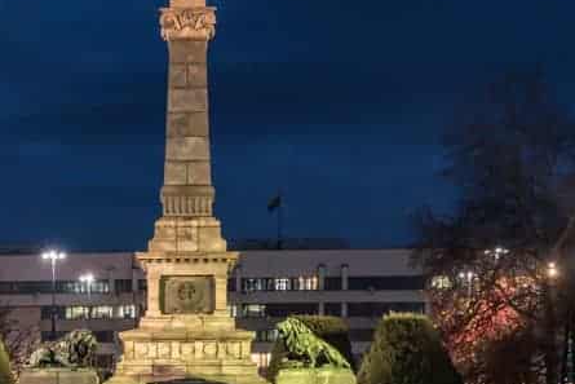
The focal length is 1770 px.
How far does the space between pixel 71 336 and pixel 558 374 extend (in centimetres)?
2340

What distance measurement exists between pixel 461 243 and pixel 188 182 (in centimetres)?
1253

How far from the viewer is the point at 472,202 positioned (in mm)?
62335

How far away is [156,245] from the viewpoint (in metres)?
53.5

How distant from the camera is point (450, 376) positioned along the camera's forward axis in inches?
2202

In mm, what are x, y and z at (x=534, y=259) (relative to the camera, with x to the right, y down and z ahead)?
(8495, 2315, 61966)

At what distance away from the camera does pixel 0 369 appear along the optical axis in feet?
191

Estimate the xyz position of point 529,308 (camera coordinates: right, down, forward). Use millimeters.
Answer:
(8435, 4069, 62868)

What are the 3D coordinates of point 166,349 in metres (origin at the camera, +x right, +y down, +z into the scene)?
(-3.59, 4.66, 52.21)

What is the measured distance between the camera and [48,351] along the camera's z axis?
162 feet

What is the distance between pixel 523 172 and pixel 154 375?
56.5 ft

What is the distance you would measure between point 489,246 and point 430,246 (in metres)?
2.14

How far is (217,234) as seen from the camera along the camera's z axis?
53872 millimetres

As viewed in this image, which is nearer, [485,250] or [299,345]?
[299,345]

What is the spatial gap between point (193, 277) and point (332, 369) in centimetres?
679

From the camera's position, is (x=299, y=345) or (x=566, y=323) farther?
(x=566, y=323)

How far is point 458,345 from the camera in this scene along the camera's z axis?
67.9m

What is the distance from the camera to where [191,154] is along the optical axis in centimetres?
5402

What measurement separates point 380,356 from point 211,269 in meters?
6.56

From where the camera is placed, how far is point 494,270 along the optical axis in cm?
6186
